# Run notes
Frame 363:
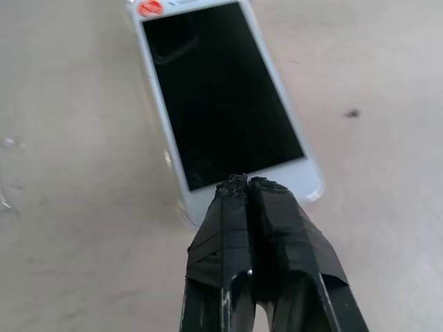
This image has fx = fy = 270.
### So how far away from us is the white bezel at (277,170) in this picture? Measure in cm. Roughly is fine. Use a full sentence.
The white bezel at (277,170) lies at roughly 12 cm from the camera.

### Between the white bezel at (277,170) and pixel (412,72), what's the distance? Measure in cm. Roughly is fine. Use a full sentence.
distance from the white bezel at (277,170) to pixel (412,72) is roughly 10 cm

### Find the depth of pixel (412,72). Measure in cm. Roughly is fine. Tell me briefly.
The camera is separated from pixel (412,72) by 14 cm.

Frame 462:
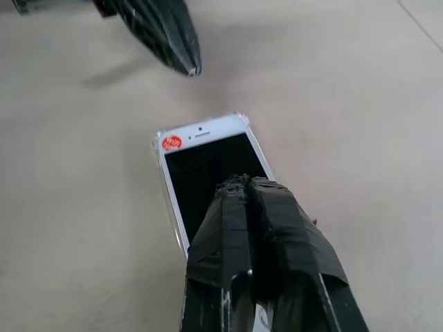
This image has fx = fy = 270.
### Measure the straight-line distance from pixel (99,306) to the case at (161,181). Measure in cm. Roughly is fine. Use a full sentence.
The straight-line distance between pixel (99,306) and the case at (161,181) is 7 cm.

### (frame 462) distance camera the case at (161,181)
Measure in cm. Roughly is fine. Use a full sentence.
Relative to the camera, the case at (161,181) sits at a depth of 16 cm.

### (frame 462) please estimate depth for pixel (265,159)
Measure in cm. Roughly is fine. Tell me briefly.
Measured from the camera, pixel (265,159) is 17 cm away.

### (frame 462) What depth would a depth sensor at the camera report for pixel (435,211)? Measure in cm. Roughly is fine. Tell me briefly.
The camera's distance to pixel (435,211) comes out to 15 cm.

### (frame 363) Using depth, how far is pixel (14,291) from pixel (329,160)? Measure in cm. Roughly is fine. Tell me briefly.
The distance from pixel (14,291) to pixel (329,160) is 15 cm.

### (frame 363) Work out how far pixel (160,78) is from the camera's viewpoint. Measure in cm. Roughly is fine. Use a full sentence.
Relative to the camera, pixel (160,78) sits at a depth of 13 cm.

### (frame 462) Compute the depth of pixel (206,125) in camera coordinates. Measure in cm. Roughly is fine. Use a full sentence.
The estimated depth of pixel (206,125) from the camera is 17 cm.

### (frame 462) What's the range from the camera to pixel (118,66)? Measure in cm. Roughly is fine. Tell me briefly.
Pixel (118,66) has a depth from the camera of 19 cm.

